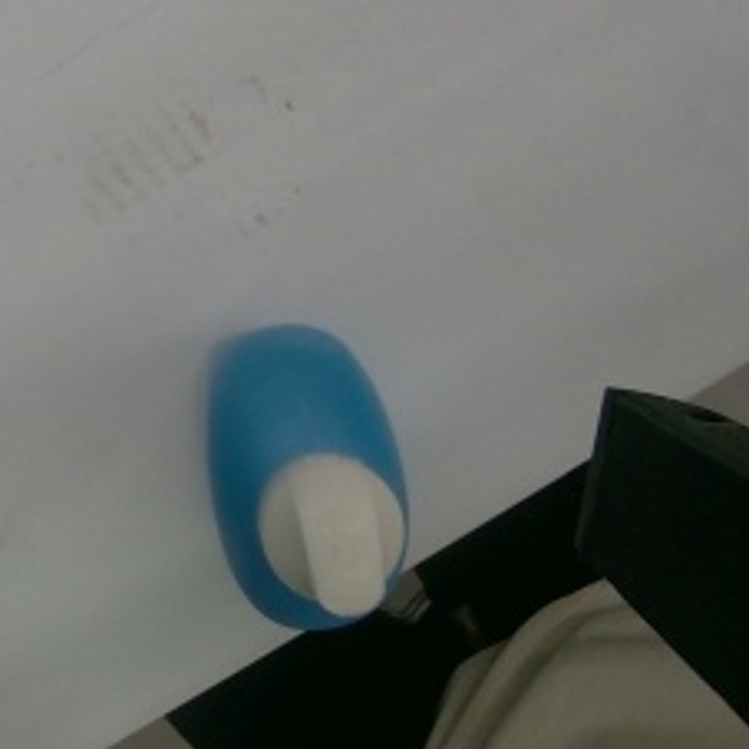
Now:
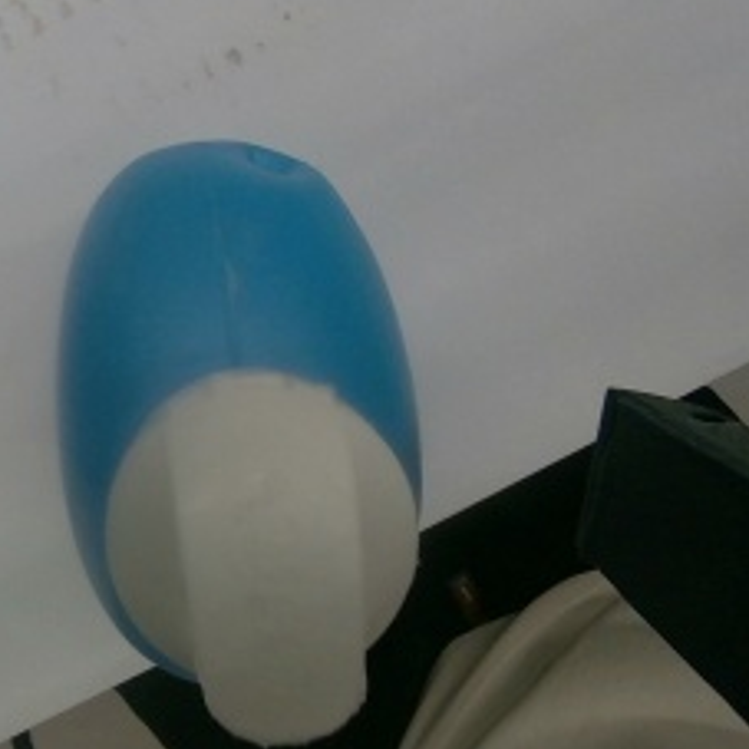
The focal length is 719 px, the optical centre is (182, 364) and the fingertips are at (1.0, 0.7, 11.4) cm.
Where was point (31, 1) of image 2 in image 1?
[115, 189]
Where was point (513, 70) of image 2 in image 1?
[466, 208]
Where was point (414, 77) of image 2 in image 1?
[392, 221]
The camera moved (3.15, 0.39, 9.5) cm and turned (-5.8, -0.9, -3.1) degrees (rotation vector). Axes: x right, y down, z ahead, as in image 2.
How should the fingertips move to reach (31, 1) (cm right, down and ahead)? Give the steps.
In image 1: (115, 189)
Lens distortion: small
Without the rotation = (115, 189) rotated by (5.8, 0.9, 3.1) degrees = (136, 107)
Disparity in y = 107 - 1 = 106 px
Pixels from centre = 107 - 364 = -257 px
Depth = (focal length * move down - pixels from centre * move ahead) / disparity = (719 * 0.39 - (-257) * 9.5) / 106 = (280.41 - (-2441.5)) / 106 = 2721.91 / 106 = 25.7 cm
Right of the camera = (x - centre x) * depth / focal length = (31 - 182) * 25.7 / 719 = -5.4 cm
Down from the camera = (y - centre y) * depth / focal length = (1 - 364) * 25.7 / 719 = -13.0 cm
From the fingertips = (right, down, depth) - fingertips = (-5.4, -13.0, 25.7) - (1.0, 0.7, 11.4) = (-6.4, -13.7, 14.3) cm
Would the fingertips close on that exact spot? no
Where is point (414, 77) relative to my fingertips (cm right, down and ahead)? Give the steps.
In image 1: (392, 221)
Lens distortion: small
Without the rotation = (392, 221) rotated by (5.8, 0.9, 3.1) degrees = (419, 155)
Disparity in y = 155 - 77 = 78 px
Pixels from centre = 155 - 364 = -209 px
Depth = (focal length * move down - pixels from centre * move ahead) / disparity = (719 * 0.39 - (-209) * 9.5) / 78 = (280.41 - (-1985.5)) / 78 = 2265.91 / 78 = 29.1 cm
Right of the camera = (x - centre x) * depth / focal length = (414 - 182) * 29.1 / 719 = 9.4 cm
Down from the camera = (y - centre y) * depth / focal length = (77 - 364) * 29.1 / 719 = -11.6 cm
From the fingertips = (right, down, depth) - fingertips = (9.4, -11.6, 29.1) - (1.0, 0.7, 11.4) = (8.4, -12.3, 17.7) cm
Would the fingertips close on that exact spot? no
